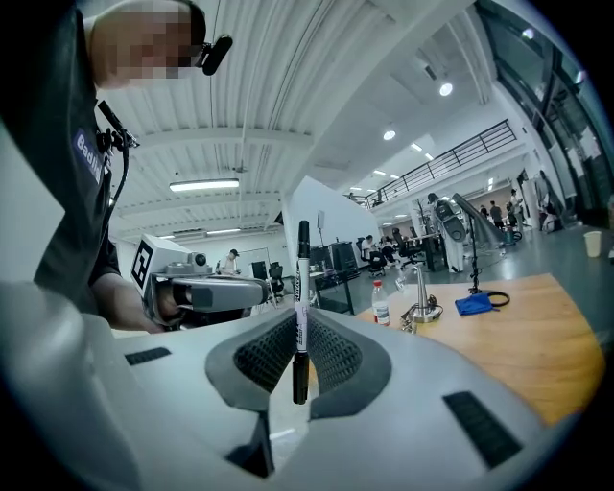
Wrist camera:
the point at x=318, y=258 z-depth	3.37 m.
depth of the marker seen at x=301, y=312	0.10 m.
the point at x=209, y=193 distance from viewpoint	2.88 m.
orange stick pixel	Not in frame.
